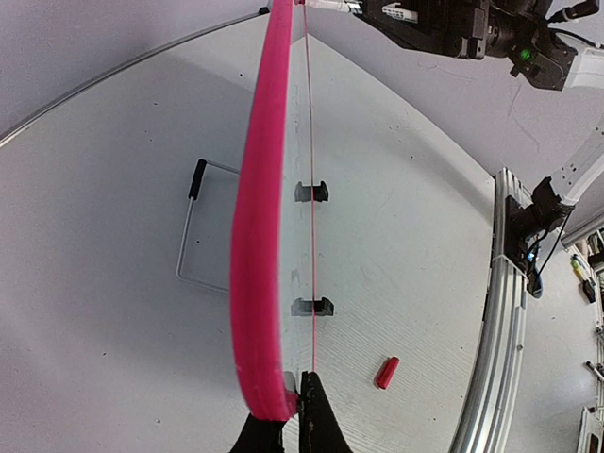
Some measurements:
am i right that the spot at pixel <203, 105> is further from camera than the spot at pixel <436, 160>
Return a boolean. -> False
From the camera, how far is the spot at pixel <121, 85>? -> 40.8 centimetres.
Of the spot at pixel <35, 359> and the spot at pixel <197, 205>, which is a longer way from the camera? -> The spot at pixel <197, 205>.
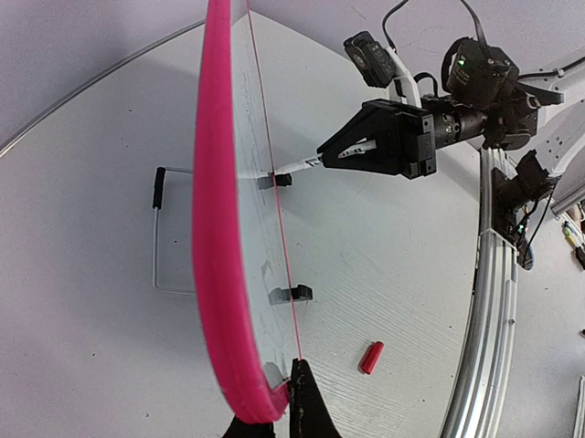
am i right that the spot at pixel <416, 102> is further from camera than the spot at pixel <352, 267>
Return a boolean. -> False
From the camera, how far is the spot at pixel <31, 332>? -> 23.3 centimetres.
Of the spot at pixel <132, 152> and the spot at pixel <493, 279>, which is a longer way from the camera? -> The spot at pixel <493, 279>.
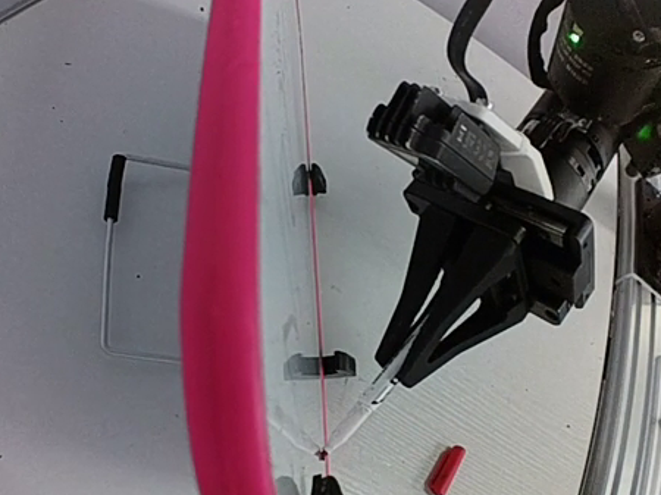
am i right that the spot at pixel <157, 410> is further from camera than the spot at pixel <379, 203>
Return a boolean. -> False
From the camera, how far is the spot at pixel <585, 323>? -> 47.9 centimetres.
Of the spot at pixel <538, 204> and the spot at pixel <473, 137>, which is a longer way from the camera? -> The spot at pixel <538, 204>.
